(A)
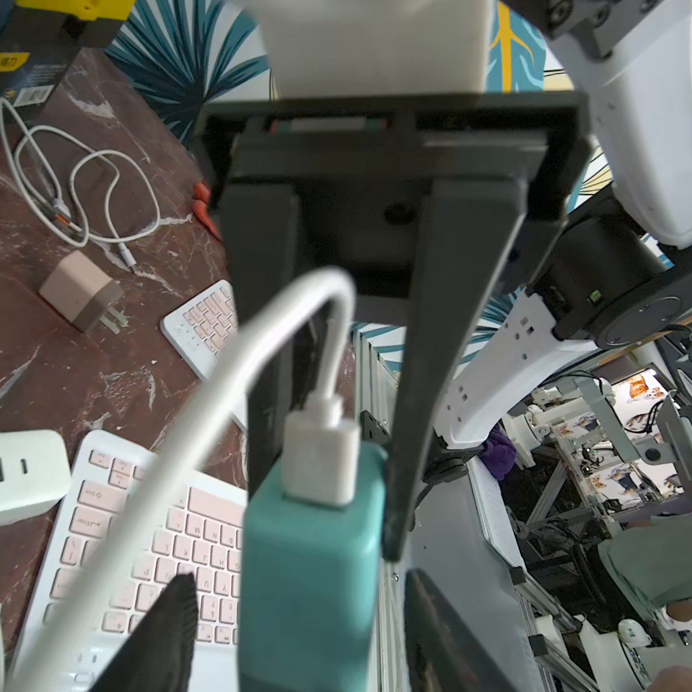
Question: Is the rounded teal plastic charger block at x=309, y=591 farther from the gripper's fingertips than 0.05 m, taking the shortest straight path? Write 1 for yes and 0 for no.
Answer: 0

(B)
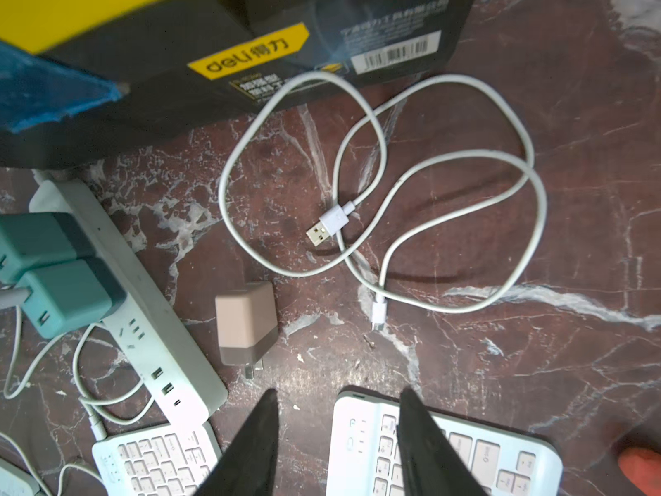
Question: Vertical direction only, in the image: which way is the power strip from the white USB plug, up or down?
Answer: Down

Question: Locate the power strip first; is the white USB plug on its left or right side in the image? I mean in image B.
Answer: Right

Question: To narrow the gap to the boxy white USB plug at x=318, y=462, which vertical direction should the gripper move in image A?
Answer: Up

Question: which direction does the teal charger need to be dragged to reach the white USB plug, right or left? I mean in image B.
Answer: Right

